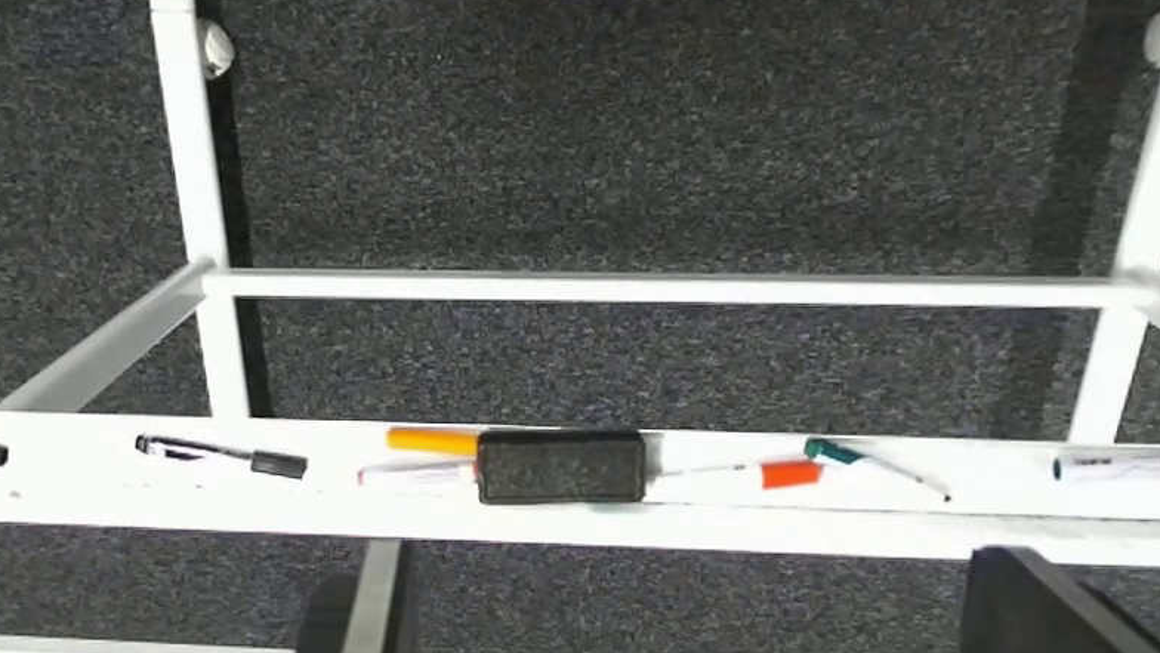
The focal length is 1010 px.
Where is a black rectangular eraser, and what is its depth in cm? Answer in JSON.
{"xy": [561, 467], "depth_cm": 76.6}
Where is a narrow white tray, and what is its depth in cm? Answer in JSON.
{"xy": [73, 467], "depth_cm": 83.3}
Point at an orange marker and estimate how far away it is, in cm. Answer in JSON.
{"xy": [431, 441], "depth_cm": 78.7}
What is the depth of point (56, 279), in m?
1.61
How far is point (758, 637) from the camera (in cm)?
178.9
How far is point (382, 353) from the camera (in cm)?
160.9
